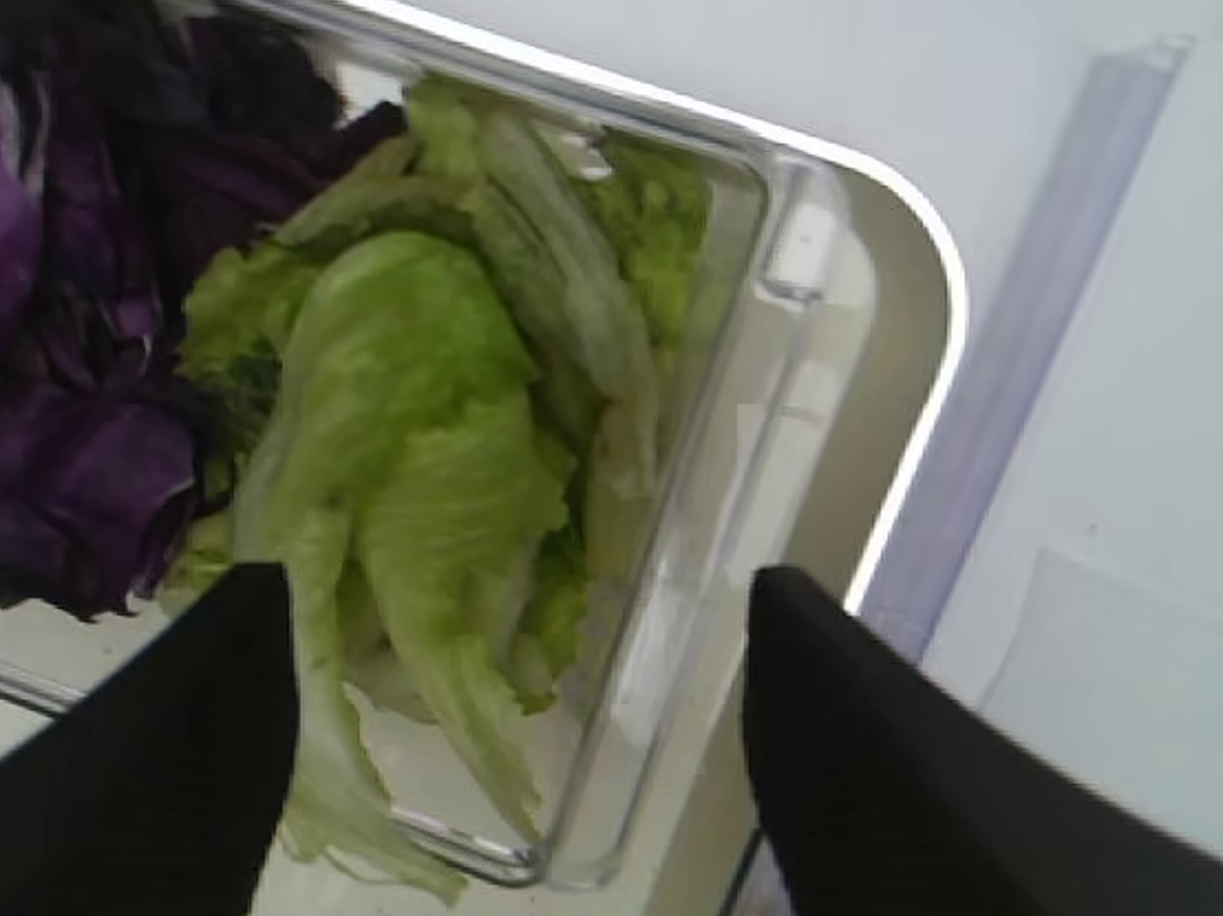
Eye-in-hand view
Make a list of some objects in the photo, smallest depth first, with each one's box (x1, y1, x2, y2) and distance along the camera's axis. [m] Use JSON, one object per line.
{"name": "green lettuce leaf", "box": [283, 232, 536, 499], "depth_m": 0.179}
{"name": "green lettuce leaf", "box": [358, 391, 567, 839], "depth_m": 0.189}
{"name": "green lettuce leaf", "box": [179, 243, 320, 492], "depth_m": 0.197}
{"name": "green lettuce leaf", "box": [576, 135, 711, 384], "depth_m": 0.199}
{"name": "green lettuce leaf", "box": [408, 82, 660, 512], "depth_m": 0.202}
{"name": "green lettuce leaf", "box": [274, 137, 472, 260], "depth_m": 0.207}
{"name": "green lettuce leaf", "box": [508, 528, 589, 713], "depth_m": 0.211}
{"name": "green lettuce leaf", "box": [157, 512, 234, 616], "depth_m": 0.218}

